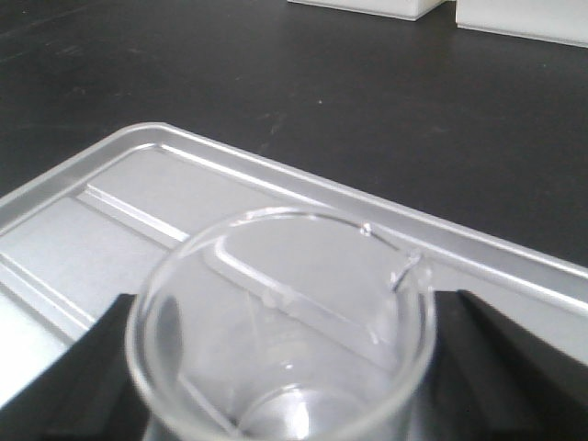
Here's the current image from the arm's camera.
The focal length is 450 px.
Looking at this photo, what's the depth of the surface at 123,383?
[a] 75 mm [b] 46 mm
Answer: [a]
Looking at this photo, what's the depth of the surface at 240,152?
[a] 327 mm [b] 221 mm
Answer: [b]
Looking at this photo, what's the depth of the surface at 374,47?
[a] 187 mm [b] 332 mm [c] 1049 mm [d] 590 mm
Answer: [b]
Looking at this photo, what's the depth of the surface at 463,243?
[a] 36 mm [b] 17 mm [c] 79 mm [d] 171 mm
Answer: [d]
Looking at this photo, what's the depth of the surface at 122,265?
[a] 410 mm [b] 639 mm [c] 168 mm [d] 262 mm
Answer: [c]
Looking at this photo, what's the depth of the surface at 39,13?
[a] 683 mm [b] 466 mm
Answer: [b]
